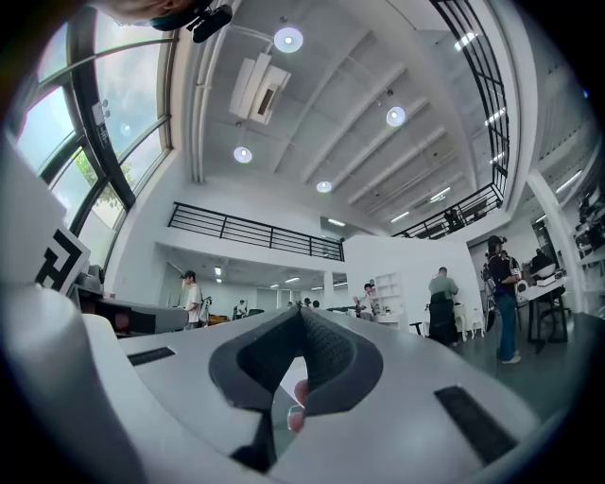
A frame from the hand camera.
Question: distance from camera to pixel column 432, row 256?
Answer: 2.78 m

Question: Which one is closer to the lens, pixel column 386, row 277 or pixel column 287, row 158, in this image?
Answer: pixel column 386, row 277

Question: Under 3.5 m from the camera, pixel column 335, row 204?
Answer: nope

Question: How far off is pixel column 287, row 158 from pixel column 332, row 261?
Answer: 4.12 m

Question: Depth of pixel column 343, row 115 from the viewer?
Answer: 3.50 m

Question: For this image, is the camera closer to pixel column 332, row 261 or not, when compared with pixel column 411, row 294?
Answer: nope

